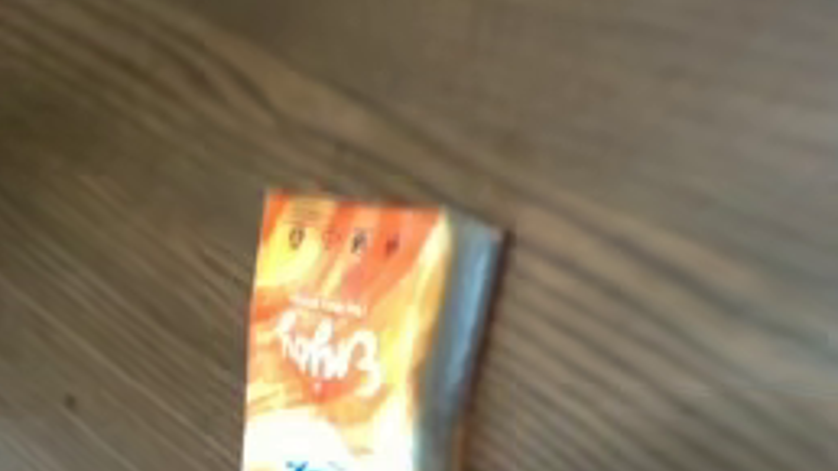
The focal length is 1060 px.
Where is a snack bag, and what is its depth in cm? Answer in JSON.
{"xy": [371, 274], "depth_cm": 21.7}
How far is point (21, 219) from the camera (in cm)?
31.9
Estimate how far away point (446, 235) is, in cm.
21.1
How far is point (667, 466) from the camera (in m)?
0.22
